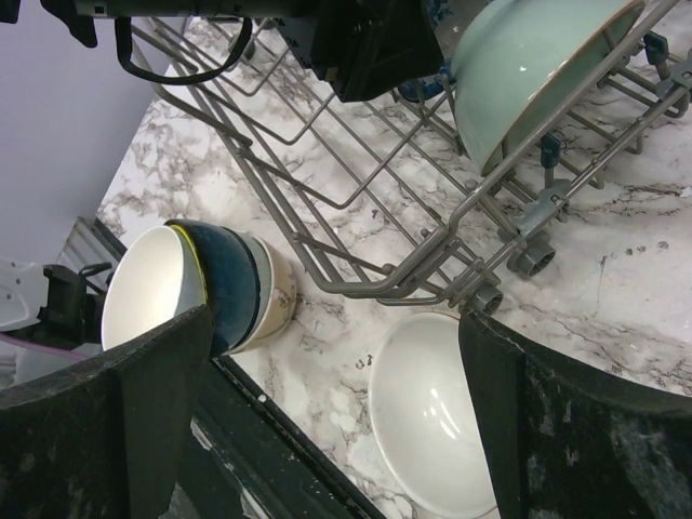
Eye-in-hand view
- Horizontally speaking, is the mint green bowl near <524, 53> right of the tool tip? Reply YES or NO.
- YES
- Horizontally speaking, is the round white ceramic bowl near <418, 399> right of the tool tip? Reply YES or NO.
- YES
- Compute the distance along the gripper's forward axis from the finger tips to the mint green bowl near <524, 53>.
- about 13 cm
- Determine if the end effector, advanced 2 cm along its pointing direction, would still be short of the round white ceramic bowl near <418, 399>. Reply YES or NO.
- YES
